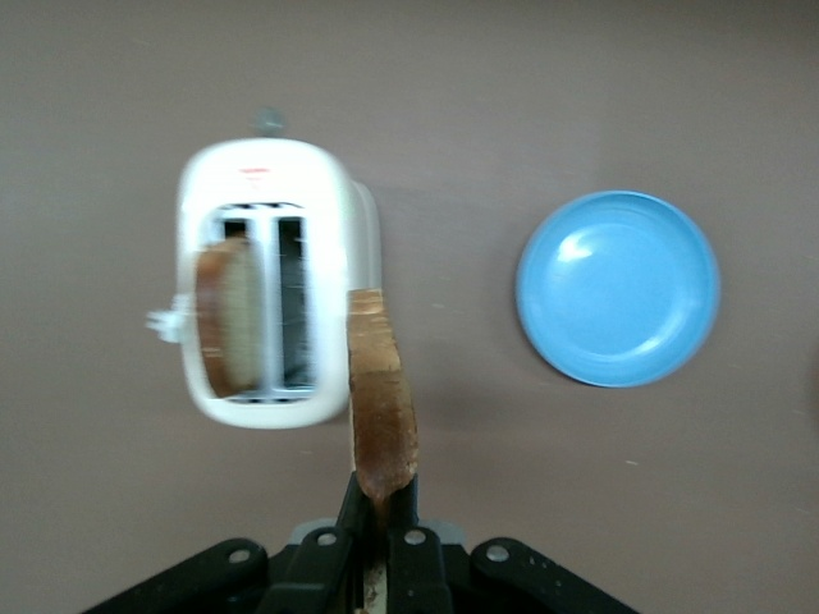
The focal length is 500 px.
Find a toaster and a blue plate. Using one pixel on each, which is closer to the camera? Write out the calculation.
Toaster: pixel (270, 298), depth ≈ 37.5 cm
Blue plate: pixel (617, 288), depth ≈ 51.5 cm
Compare the depths: 37.5 < 51.5
Answer: toaster
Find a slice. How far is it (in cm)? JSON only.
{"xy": [381, 407], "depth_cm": 14.0}
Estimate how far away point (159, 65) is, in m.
0.518
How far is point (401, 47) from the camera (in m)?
0.510
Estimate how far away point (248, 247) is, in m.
0.366
